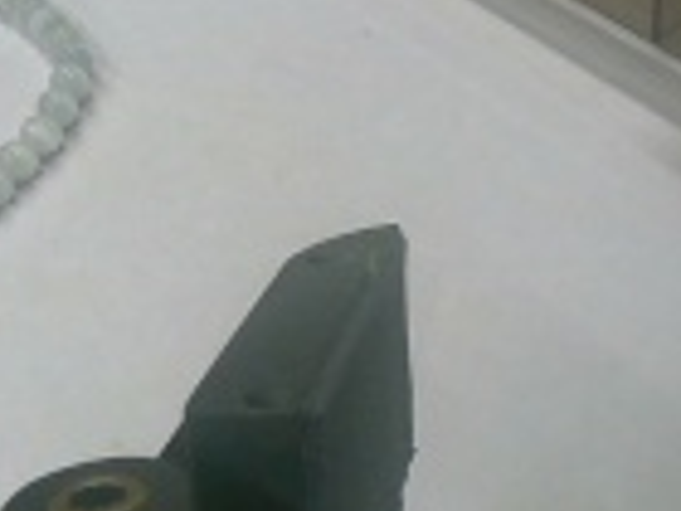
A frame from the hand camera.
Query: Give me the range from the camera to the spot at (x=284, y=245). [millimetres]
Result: Somewhere near 156 mm.
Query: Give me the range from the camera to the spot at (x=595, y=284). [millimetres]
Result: Somewhere near 141 mm.
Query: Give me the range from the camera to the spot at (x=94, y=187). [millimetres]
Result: Somewhere near 171 mm.
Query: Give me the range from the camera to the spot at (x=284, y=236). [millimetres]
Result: Somewhere near 158 mm.
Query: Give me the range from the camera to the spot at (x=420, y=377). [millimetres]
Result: Somewhere near 138 mm.
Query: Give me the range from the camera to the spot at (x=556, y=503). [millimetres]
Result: Somewhere near 122 mm.
